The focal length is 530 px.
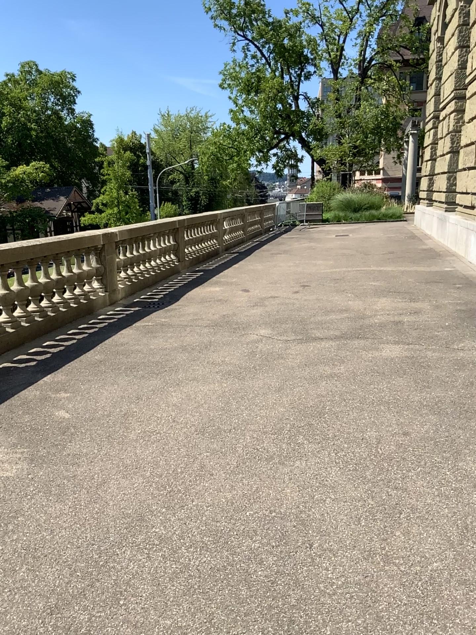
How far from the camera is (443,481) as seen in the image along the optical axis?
2.68 metres

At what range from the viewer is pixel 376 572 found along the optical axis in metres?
2.08

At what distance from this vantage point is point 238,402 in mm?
3832

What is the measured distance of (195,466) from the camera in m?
2.94

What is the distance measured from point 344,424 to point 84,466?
162 centimetres

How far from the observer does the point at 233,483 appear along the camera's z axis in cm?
275

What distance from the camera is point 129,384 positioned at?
4312 millimetres

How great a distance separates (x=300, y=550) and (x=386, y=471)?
0.80 m

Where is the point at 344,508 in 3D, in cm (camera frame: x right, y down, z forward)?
(51, 93, 249)

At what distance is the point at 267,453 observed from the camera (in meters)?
3.05

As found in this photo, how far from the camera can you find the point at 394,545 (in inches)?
87.4

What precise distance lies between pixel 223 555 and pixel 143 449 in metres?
1.11

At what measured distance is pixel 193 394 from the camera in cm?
400

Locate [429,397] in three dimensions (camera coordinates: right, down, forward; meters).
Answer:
(1.36, 0.61, 3.75)

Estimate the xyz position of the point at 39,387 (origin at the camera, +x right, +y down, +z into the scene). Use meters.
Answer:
(-1.67, 0.65, 4.46)

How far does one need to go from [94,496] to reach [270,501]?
35.5 inches

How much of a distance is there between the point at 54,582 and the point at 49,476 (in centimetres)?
90
